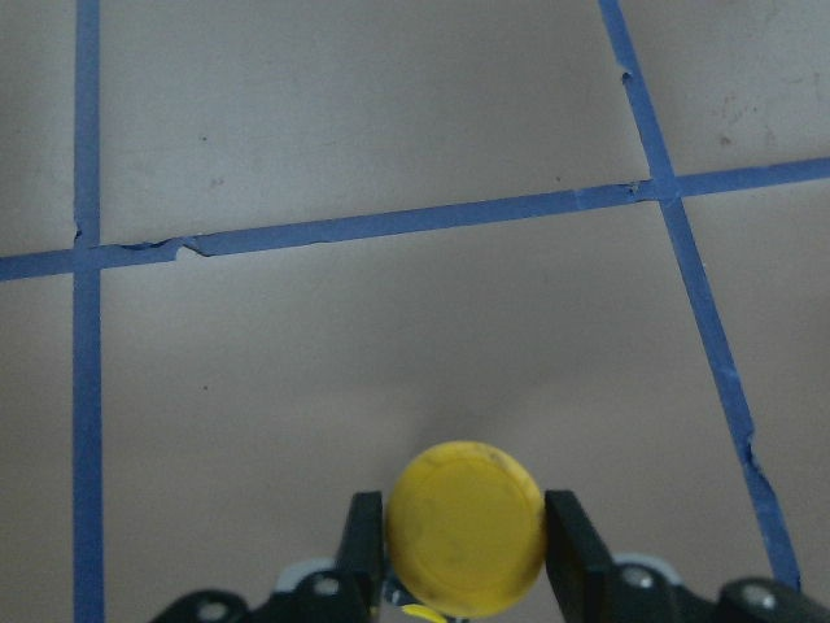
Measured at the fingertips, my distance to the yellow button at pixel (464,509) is 0.9 inches.
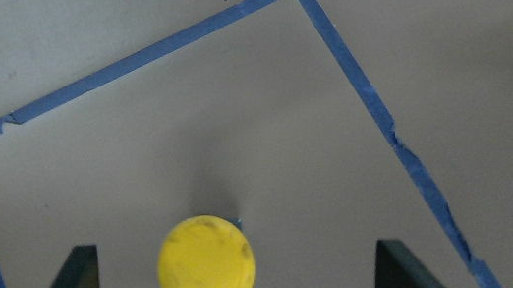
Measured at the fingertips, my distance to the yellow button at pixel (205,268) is 1.0 inches.
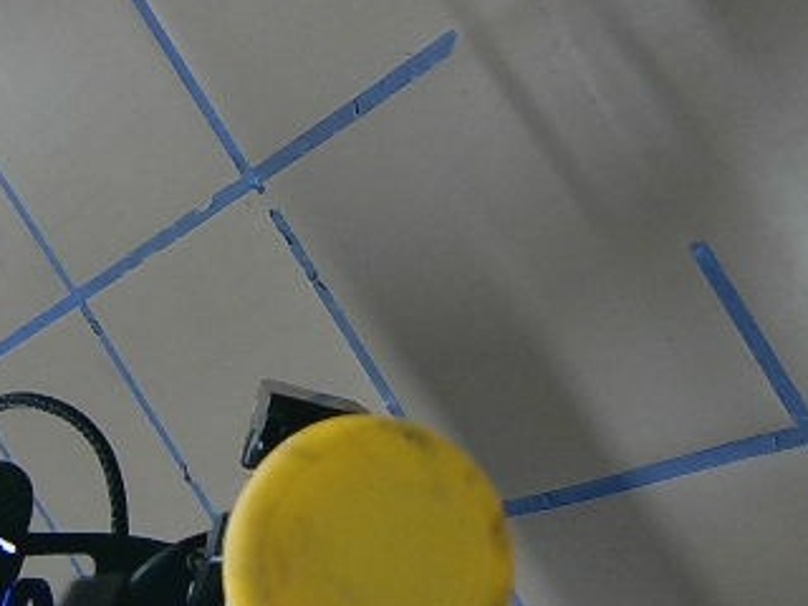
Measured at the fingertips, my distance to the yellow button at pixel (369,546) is 3.4 inches.
